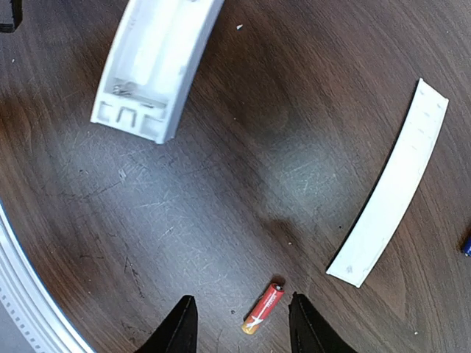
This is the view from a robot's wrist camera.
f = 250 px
Considering only the image's vertical axis, the way the red-orange battery lies from the thin white cover strip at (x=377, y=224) is down.
In this photo, the way the thin white cover strip must go, left or right, to reach the red-orange battery is left.
